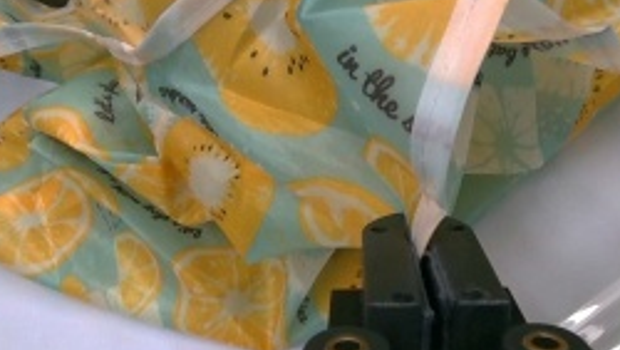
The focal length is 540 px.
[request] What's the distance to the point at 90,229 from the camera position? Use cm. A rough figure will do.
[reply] 21 centimeters
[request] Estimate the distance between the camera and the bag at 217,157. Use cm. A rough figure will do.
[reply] 16 centimeters
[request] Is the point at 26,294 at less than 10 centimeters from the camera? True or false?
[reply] False
